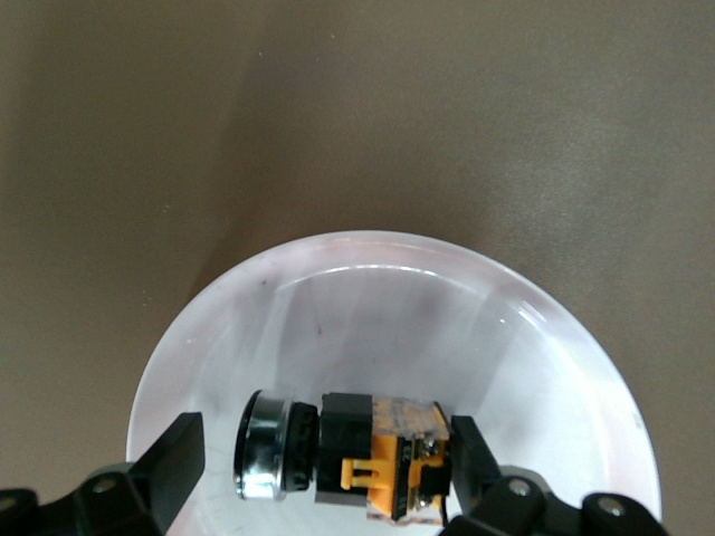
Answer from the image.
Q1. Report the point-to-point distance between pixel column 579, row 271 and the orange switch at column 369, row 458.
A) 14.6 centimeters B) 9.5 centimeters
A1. B)

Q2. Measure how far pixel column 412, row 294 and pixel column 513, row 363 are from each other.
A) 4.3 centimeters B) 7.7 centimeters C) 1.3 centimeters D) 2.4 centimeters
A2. A)

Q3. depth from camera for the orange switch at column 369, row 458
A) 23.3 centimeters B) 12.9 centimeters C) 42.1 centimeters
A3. B)

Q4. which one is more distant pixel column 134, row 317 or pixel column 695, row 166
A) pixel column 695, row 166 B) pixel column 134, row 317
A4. B)

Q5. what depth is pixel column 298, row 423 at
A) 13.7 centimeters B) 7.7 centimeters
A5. A)

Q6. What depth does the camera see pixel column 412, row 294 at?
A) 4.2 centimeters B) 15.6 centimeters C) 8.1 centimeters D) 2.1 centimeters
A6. B)

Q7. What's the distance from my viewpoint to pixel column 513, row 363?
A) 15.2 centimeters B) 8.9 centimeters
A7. A)

